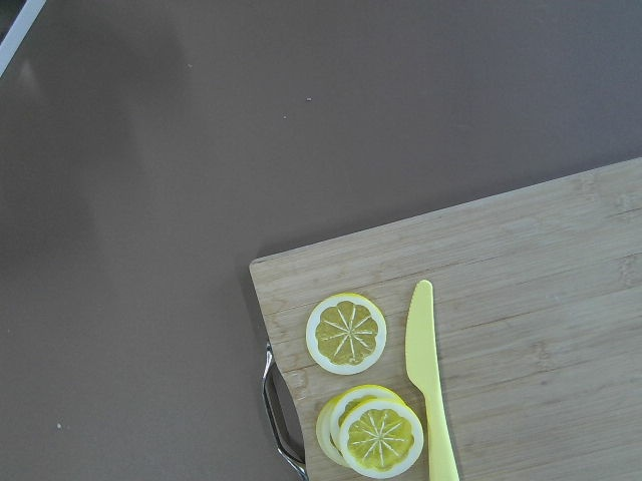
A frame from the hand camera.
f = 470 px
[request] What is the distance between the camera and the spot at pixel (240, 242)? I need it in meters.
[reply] I'd estimate 0.35 meters.
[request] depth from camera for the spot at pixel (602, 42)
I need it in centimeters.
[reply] I'd estimate 33 centimeters.
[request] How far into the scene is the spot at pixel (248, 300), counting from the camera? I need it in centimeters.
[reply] Looks like 35 centimeters.
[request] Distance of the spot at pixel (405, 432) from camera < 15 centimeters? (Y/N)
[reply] N
